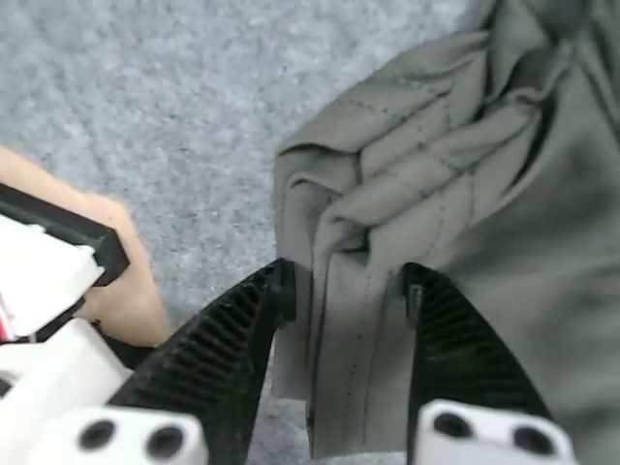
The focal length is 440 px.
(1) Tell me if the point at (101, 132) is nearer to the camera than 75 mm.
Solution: No.
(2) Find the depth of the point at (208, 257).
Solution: 126 mm.
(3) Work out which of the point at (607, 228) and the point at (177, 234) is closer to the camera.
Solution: The point at (607, 228).
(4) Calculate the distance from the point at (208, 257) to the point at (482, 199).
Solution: 74 mm.
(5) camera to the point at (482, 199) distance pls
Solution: 95 mm.
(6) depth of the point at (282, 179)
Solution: 106 mm.
